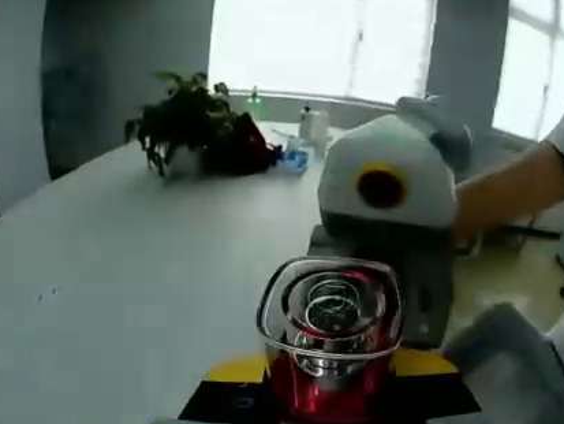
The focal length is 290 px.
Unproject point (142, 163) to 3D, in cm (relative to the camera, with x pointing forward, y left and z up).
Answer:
(106.4, 56.8, 19.3)

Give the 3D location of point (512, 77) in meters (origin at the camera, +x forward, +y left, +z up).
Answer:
(1.712, -1.945, 1.212)

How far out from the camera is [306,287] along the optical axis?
83 mm

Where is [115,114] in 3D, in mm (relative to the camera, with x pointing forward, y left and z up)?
(2457, 1713, 967)

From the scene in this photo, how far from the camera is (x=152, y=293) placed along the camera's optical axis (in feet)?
1.514

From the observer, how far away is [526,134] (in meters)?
1.896

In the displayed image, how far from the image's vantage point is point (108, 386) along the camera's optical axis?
11.38 inches

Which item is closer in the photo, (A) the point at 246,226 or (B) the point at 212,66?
(A) the point at 246,226

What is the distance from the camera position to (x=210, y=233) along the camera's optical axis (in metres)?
0.641

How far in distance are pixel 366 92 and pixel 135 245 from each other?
2.115m

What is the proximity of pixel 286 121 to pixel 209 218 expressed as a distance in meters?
1.817

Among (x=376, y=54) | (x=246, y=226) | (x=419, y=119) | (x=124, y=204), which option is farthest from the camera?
(x=376, y=54)

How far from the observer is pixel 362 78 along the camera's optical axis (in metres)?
2.089

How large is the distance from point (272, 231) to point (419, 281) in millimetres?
524

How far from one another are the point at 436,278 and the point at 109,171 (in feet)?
3.793

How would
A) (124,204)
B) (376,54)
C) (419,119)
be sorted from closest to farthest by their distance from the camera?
1. (419,119)
2. (124,204)
3. (376,54)

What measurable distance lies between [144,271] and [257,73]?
2.124 metres

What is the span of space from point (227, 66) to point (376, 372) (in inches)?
100.50

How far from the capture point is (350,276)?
8.4cm

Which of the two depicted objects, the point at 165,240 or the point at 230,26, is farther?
the point at 230,26

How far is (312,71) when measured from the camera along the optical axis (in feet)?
7.026

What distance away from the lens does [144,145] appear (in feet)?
2.965

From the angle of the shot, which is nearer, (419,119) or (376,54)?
(419,119)
